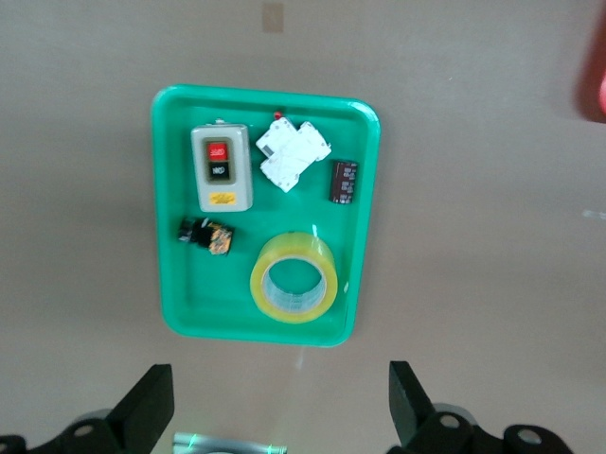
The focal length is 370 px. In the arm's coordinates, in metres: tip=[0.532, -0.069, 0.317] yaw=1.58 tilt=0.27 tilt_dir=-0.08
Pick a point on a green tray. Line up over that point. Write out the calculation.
Green tray: at (204, 288)
Where the gripper would land: (302, 189)
Error right in the image ≈ -0.143 m
Error up in the image ≈ -0.142 m
Image right, in the arm's axes = (cos(yaw), sin(yaw)) = (cos(1.58), sin(1.58)) = (-0.009, 1.000)
Image up, in the arm's axes = (-sin(yaw), cos(yaw)) = (-1.000, -0.009)
Move = error right × image right + error up × image up = -0.143 × (-0.009, 1.000) + (-0.142) × (-1.000, -0.009) = (0.143, -0.142) m
Target = tip + move = (0.532, -0.069) + (0.143, -0.142) = (0.675, -0.211) m
Length of the move = √(0.143² + (-0.142)²) = 0.202 m
Already lined up (within 0.02 m)? 0.202 ≥ 0.02, so no
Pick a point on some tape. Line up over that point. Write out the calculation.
Tape: at (285, 306)
Where the gripper would land: (302, 189)
Error right in the image ≈ -0.026 m
Error up in the image ≈ -0.150 m
Image right, in the arm's axes = (cos(yaw), sin(yaw)) = (cos(1.58), sin(1.58)) = (-0.009, 1.000)
Image up, in the arm's axes = (-sin(yaw), cos(yaw)) = (-1.000, -0.009)
Move = error right × image right + error up × image up = -0.026 × (-0.009, 1.000) + (-0.150) × (-1.000, -0.009) = (0.150, -0.025) m
Target = tip + move = (0.532, -0.069) + (0.150, -0.025) = (0.682, -0.094) m
Length of the move = √(0.150² + (-0.025)²) = 0.152 m
Already lined up (within 0.02 m)? 0.152 ≥ 0.02, so no
